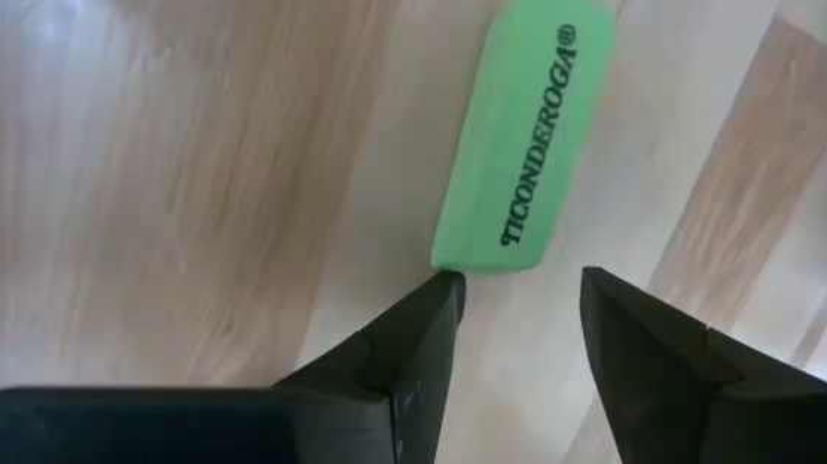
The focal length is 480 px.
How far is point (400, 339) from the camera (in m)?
0.07
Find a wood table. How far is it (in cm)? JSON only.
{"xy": [192, 122], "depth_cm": 8.8}
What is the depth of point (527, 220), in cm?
9.8
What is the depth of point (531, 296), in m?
0.11
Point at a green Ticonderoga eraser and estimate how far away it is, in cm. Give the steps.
Pixel: (527, 149)
Endpoints: (466, 119), (579, 150)
Span in pixels = sqrt((579 - 466)^2 + (150 - 119)^2) = 117 px
Physical span: about 2.3 cm
Distance from the camera = focal length * physical span / span in pixels = 480 * 2.3 / 117 = 9.4 cm
